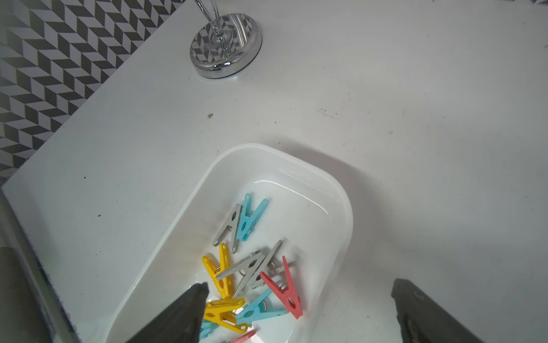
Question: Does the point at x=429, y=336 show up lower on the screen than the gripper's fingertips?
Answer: Yes

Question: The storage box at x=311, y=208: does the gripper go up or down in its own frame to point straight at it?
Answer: Down

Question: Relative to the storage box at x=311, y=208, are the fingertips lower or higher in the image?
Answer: Lower

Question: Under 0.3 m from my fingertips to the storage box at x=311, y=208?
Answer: Yes

